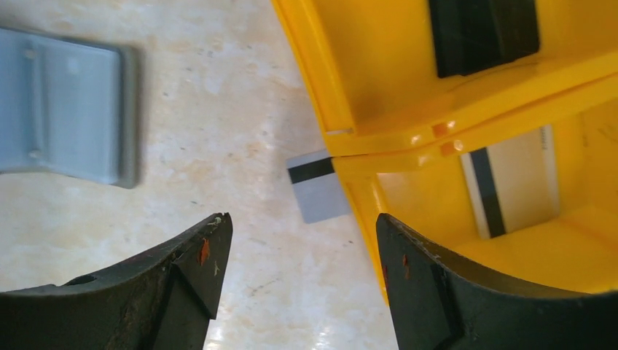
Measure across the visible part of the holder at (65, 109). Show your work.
Real span ≈ 10.0 cm
Opposite edges: (69, 176), (70, 37)
Span in pixels = √((70 − 69)² + (176 − 37)²) = 139 px
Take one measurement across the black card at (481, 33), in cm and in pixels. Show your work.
Real span ≈ 6.8 cm
Opposite edges: (433, 39), (537, 27)
Span in pixels = √((537 − 433)² + (39 − 27)²) = 105 px
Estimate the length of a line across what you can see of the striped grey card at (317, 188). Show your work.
Real span ≈ 5.3 cm
Opposite edges: (306, 154), (327, 218)
Span in pixels = √((327 − 306)² + (218 − 154)²) = 67 px
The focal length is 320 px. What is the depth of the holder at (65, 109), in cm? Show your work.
Distance from the camera = focal length × real span / span in pixels = 320 × 10.0 / 139 = 23.0 cm
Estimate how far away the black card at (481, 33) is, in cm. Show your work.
Distance from the camera = focal length × real span / span in pixels = 320 × 6.8 / 105 = 20.7 cm
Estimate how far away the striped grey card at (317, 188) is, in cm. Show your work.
Distance from the camera = focal length × real span / span in pixels = 320 × 5.3 / 67 = 25.3 cm
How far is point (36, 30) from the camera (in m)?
0.223
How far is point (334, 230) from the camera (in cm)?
25.2
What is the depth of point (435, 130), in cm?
15.1
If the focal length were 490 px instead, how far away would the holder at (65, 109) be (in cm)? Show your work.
Distance from the camera = focal length × real span / span in pixels = 490 × 10.0 / 139 = 35.3 cm
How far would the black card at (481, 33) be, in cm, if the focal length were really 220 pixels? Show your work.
Distance from the camera = focal length × real span / span in pixels = 220 × 6.8 / 105 = 14.2 cm
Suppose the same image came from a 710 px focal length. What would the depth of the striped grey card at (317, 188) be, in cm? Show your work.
Distance from the camera = focal length × real span / span in pixels = 710 × 5.3 / 67 = 56.2 cm
